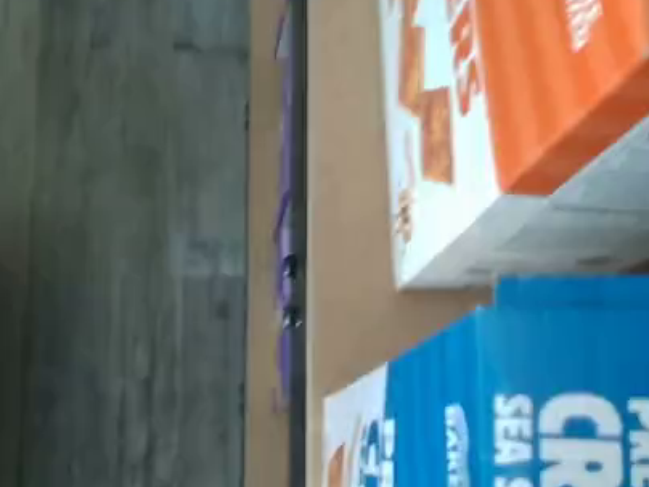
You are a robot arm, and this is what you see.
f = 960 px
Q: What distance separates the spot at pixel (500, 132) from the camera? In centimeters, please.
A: 21 centimeters.
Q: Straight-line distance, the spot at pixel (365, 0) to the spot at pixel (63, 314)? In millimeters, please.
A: 756 millimeters.
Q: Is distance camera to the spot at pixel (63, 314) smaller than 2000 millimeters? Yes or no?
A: Yes.
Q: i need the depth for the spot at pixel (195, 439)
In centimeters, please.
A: 103 centimeters.
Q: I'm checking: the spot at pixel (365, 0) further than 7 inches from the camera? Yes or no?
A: Yes.
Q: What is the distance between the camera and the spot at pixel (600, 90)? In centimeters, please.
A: 16 centimeters.
